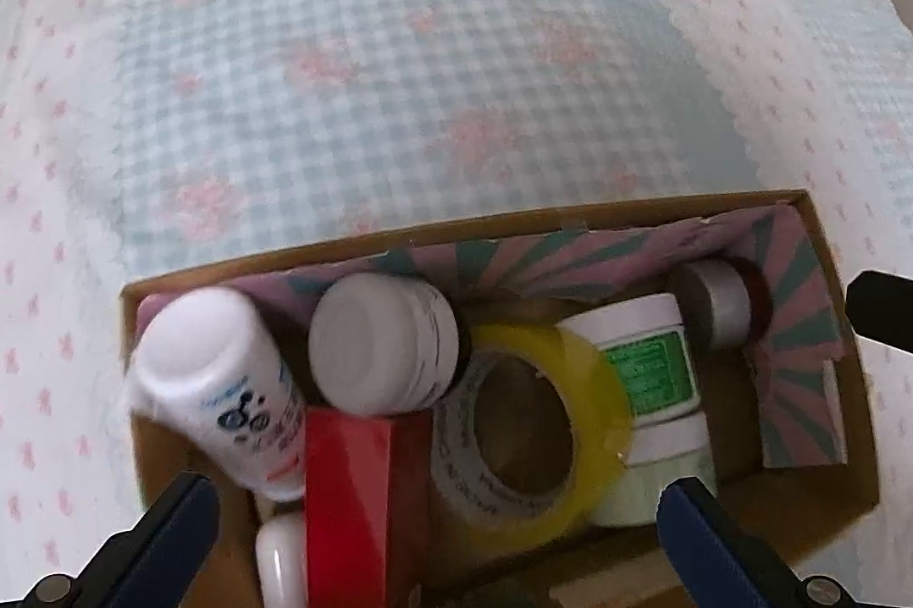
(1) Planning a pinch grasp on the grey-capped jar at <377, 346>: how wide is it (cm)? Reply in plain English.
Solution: The span of the grey-capped jar at <377, 346> from edge to edge is 6.0 centimeters.
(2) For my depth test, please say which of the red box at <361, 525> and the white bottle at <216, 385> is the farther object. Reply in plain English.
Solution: As for the red box at <361, 525> and the white bottle at <216, 385>, the farther away is the red box.
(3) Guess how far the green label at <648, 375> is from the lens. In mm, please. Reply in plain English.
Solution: The camera sees the green label at <648, 375> at a depth of 217 millimeters.
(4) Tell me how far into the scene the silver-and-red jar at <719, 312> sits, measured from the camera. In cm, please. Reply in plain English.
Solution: The camera sees the silver-and-red jar at <719, 312> at a depth of 24.1 centimeters.
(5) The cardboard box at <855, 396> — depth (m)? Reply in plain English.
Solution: The cardboard box at <855, 396> has a depth from the camera of 0.195 meters.
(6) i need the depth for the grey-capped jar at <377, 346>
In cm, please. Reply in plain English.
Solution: The depth of the grey-capped jar at <377, 346> is 18.9 centimeters.
